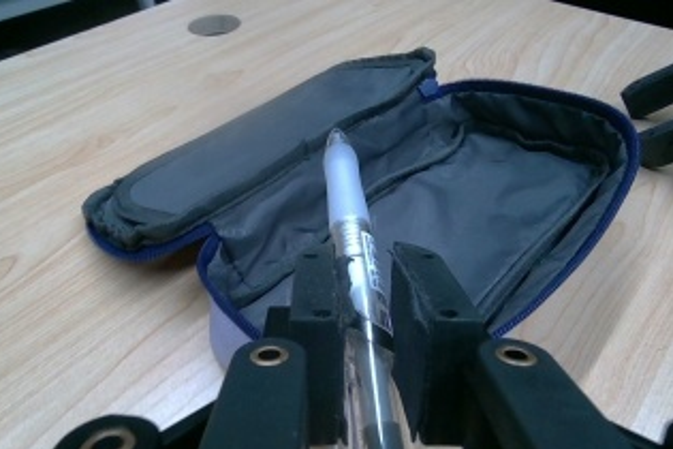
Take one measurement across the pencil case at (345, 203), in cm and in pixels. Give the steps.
Real size ≈ 25.3 cm
Endpoints: (88, 229), (634, 174)
Apparent size = √((634 − 88)² + (229 − 174)²) = 549 px
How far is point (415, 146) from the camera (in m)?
0.275
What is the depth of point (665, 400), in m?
0.182
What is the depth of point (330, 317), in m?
0.077
